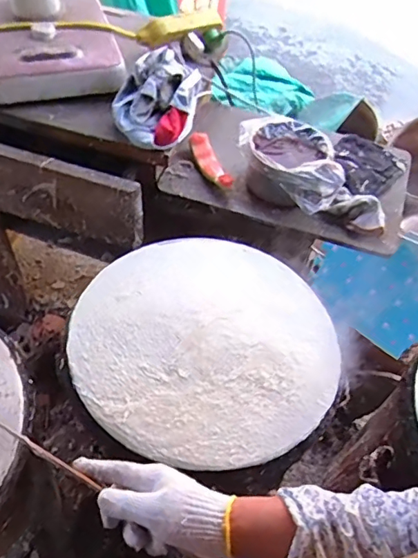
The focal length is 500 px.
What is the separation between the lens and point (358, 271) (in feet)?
4.85

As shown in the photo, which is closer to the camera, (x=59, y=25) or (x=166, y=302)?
(x=166, y=302)

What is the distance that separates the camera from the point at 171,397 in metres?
0.63

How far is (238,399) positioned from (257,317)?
5.34 inches

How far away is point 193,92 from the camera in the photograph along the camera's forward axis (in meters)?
0.86

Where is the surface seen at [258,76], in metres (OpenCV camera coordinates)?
(0.182, -0.749, 1.898)

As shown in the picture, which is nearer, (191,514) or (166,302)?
(191,514)

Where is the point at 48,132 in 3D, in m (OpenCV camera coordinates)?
(-0.273, -0.247, 0.856)

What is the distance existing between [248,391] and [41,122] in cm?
55.6

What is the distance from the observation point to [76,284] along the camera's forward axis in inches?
57.01

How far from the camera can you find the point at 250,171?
2.822ft

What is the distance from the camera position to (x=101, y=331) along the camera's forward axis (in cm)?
68.6

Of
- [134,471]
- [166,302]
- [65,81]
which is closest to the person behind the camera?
[134,471]

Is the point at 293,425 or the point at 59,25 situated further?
the point at 59,25

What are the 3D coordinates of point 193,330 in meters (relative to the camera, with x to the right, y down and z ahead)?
(-0.021, 0.072, 0.692)

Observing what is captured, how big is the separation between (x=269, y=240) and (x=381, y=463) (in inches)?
16.08

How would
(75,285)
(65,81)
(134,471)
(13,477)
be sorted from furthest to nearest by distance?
(75,285) > (65,81) > (13,477) > (134,471)

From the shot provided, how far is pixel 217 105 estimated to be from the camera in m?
1.06

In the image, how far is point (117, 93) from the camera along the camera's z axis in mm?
859

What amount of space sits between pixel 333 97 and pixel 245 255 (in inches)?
44.49

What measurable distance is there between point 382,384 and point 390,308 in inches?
12.61

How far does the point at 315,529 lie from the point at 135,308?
390 millimetres

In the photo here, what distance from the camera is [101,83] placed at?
2.828 feet
